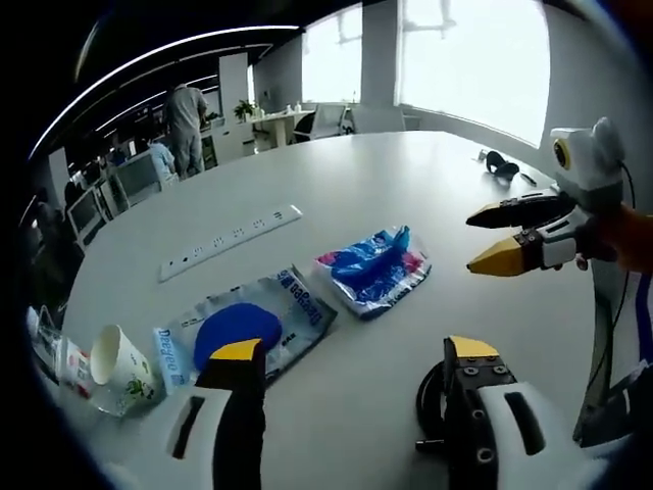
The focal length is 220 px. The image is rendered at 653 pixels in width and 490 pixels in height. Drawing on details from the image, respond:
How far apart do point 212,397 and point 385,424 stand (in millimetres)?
156

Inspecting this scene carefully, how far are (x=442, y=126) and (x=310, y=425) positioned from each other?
244.6cm

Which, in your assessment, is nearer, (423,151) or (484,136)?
(423,151)

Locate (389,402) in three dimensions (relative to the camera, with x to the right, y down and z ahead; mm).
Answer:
(38, 139, 160)

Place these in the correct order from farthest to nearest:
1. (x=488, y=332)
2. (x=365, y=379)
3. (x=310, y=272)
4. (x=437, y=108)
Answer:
(x=437, y=108)
(x=310, y=272)
(x=488, y=332)
(x=365, y=379)

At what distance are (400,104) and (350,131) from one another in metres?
0.74

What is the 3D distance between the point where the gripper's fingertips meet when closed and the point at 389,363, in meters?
0.10

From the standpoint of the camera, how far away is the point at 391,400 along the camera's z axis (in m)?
0.16

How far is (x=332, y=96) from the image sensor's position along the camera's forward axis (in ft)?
9.64

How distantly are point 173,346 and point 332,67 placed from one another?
396.5 cm

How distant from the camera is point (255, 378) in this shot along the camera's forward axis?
0.08 m

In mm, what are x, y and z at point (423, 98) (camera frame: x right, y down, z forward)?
(853, -1703, 1860)

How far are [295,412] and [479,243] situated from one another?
14.76 inches

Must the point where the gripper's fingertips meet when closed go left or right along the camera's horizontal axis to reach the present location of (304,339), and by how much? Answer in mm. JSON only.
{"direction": "left", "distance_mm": 41}

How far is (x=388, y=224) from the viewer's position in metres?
0.38

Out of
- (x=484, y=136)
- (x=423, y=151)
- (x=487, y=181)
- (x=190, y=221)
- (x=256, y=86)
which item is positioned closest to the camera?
(x=190, y=221)

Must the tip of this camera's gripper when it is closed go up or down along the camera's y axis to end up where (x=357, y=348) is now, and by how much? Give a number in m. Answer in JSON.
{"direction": "down", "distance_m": 0.049}

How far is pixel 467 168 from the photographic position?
67.5 centimetres

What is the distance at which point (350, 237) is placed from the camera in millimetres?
347

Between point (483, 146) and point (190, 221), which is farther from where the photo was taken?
point (483, 146)

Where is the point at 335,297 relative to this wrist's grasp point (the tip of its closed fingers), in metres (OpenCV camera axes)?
(-0.012, 0.005, 0.131)

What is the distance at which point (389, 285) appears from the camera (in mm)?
262

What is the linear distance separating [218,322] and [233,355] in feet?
0.50

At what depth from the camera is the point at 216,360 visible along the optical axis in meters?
0.08

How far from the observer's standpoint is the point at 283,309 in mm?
232

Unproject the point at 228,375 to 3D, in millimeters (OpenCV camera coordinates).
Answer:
(-52, 54, 72)

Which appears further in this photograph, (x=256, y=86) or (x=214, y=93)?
(x=256, y=86)
